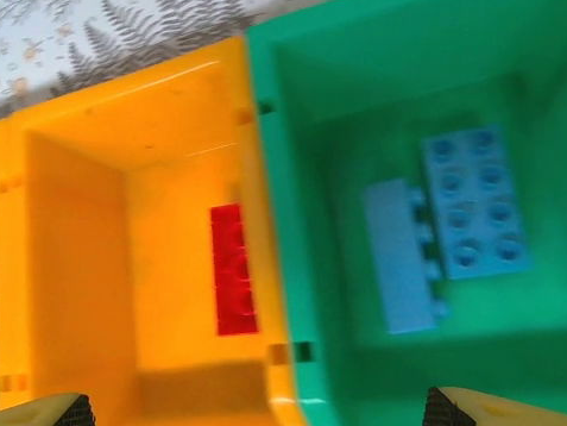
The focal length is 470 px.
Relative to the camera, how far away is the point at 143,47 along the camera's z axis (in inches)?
11.62

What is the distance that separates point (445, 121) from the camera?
22.8 centimetres

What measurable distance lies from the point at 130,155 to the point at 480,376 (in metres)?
0.206

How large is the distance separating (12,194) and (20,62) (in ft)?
0.562

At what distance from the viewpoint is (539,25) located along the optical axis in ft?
0.598

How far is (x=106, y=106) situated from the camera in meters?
0.201

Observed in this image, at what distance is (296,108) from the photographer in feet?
0.669

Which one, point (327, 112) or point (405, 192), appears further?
point (327, 112)

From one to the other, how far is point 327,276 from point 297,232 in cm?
3.4

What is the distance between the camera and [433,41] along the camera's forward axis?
18.8 centimetres

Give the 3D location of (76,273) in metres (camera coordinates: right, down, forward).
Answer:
(-0.101, 0.029, 0.220)

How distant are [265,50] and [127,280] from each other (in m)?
0.152

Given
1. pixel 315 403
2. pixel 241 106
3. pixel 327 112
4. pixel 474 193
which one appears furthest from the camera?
pixel 327 112

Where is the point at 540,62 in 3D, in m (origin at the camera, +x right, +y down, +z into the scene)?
(0.102, -0.060, 0.194)

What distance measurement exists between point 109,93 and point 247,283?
10.6 cm

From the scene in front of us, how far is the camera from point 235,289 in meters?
0.222

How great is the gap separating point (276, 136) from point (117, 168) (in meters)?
0.134

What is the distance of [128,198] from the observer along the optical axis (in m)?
0.271

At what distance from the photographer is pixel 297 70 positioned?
0.196m

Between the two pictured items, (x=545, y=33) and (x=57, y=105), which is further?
(x=57, y=105)

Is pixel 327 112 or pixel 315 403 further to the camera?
pixel 327 112

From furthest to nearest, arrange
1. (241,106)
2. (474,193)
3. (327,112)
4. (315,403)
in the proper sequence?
(327,112)
(474,193)
(241,106)
(315,403)

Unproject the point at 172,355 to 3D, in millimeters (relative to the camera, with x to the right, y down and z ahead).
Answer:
(-60, 78, 246)
